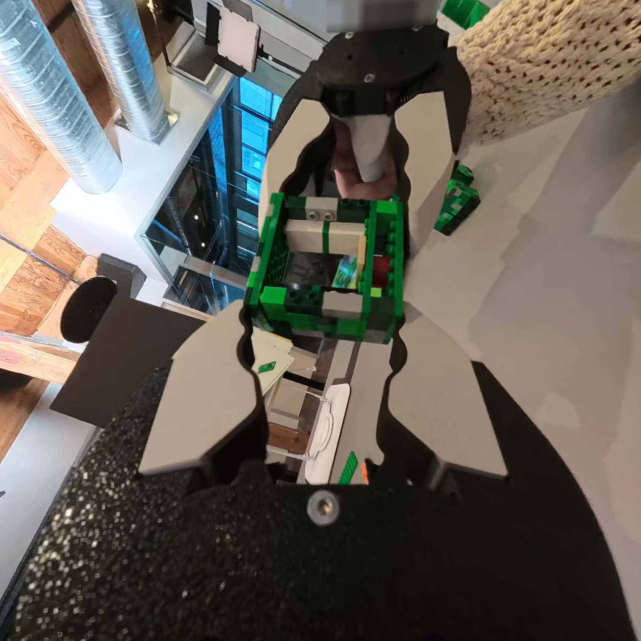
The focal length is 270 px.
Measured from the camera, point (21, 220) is 95 inches away.
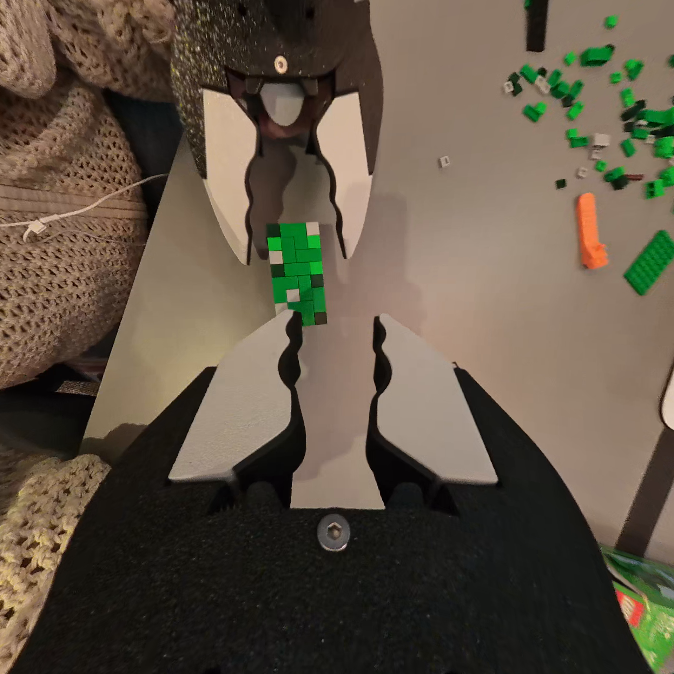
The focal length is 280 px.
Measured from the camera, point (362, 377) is 10 inches away.
